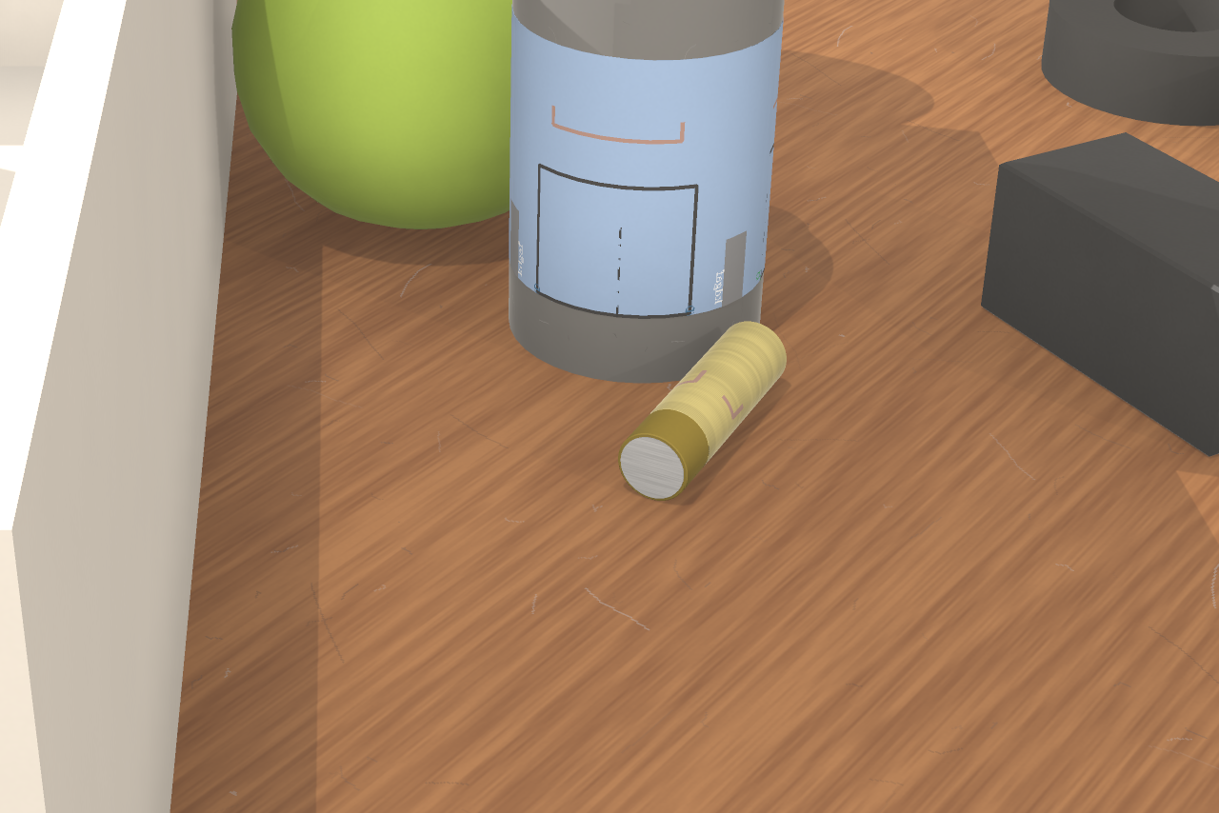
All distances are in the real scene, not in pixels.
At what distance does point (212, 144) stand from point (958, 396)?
0.166 metres

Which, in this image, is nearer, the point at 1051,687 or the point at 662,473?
the point at 1051,687

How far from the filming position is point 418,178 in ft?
1.607

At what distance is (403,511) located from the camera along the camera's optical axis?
1.396 feet

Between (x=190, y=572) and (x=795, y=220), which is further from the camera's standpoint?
(x=795, y=220)

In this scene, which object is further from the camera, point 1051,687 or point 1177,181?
point 1177,181

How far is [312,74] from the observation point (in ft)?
1.582

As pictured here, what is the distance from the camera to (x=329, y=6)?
1.571ft

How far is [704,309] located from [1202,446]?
10.2cm

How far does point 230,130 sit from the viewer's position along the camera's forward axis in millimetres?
558

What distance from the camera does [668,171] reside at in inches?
17.53

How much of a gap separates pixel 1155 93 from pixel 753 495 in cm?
21.4

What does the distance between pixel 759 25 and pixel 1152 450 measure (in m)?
0.114

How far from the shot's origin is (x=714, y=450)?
43.7 cm

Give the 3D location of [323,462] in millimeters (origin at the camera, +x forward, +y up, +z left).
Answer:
(439, -11, 55)

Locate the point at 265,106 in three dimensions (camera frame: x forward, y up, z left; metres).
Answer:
(0.495, 0.065, 0.074)

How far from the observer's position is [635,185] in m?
0.446
